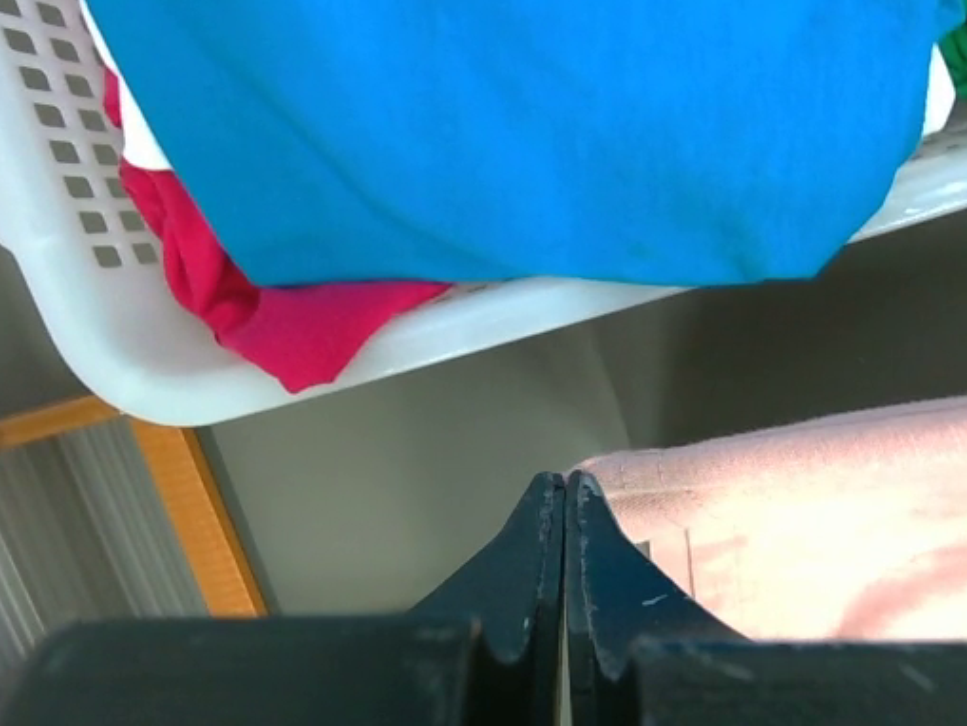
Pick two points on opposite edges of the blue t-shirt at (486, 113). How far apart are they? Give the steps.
Actual size ≈ 19.2 cm
Opposite edges: (141, 113), (922, 113)
Size in pixels = 922 - 141 = 781 px
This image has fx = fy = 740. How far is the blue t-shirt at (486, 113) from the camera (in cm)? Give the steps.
Distance from the camera = focal length * actual size / size in pixels = 740 * 19.2 / 781 = 18.2 cm
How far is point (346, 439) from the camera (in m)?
0.315
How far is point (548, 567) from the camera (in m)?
0.095
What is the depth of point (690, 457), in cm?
14.2
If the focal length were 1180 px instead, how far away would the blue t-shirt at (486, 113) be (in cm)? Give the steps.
Distance from the camera = focal length * actual size / size in pixels = 1180 * 19.2 / 781 = 29.0 cm
